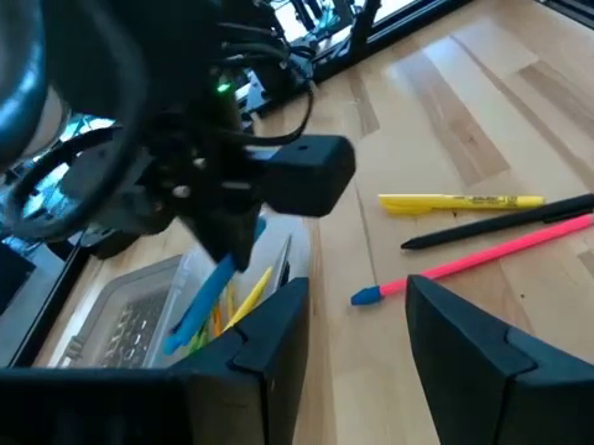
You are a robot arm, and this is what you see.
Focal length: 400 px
If I'm looking through this camera, how far away is the spot at 469,47 (cm)?
Answer: 48.7 cm
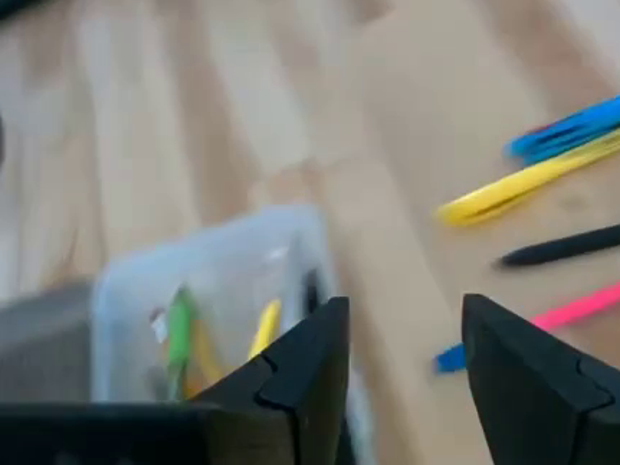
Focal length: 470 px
If I'm looking through this camera, how far away is the spot at 324,428 (cm)?
Answer: 7.6 cm
